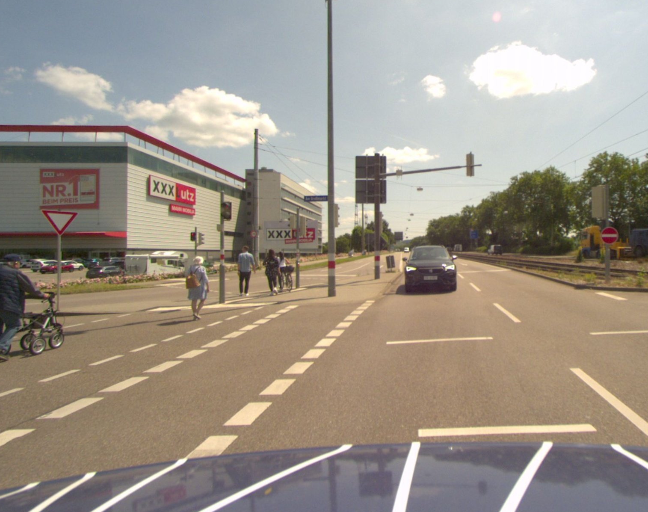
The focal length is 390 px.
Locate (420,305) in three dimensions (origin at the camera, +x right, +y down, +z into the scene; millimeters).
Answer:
(2825, 1424, 10803)

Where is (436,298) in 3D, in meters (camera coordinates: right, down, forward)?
(3.72, 1.40, 12.21)

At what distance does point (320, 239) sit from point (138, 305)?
44102 mm

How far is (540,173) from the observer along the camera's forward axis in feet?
227

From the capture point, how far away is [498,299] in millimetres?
11241

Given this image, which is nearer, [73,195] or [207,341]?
[207,341]

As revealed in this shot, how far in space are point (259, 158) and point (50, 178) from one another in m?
74.6

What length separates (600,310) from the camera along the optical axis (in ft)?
27.0

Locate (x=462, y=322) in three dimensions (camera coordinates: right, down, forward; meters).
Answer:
(3.03, 1.46, 8.03)

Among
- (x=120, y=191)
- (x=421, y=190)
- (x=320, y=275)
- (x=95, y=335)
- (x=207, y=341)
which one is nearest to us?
(x=207, y=341)

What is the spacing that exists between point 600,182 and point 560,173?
798 inches

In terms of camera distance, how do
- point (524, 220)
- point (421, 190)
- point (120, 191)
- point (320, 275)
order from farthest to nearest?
point (120, 191) > point (524, 220) > point (421, 190) > point (320, 275)

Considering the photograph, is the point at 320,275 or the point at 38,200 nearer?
the point at 320,275

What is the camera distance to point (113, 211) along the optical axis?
89881mm

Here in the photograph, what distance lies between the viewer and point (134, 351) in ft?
26.6

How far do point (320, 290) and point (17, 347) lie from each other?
34.4 ft

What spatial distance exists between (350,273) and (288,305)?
15.5 meters

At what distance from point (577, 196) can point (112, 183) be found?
86708 mm

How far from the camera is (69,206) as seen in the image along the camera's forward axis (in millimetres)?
91713

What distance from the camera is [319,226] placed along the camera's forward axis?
59761 millimetres

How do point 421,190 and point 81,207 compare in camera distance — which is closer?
point 421,190

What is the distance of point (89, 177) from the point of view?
90.8 m

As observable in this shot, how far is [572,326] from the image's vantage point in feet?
22.4
